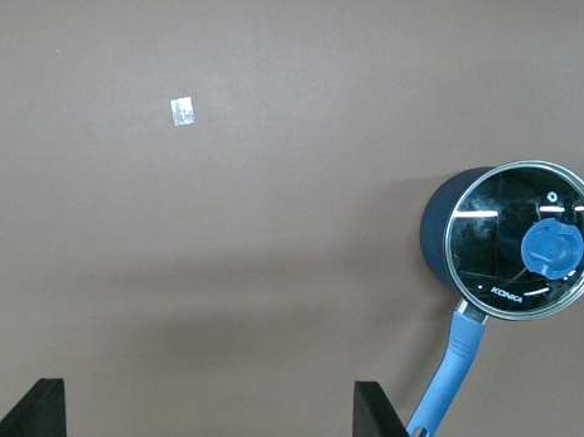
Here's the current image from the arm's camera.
Is the gripper to the left of the blue handle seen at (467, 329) in the image?
yes
how far left-right is the lid relative to the hand
right: 0.288 m
If the gripper moves 0.6 m in the direction it points, is it still short of the blue handle, or not?
no
In which direction and by how much should the end effector translate sideways to align with the blue knob?
right: 0.317 m
Guess how far the blue knob is from the lens.
0.477 m
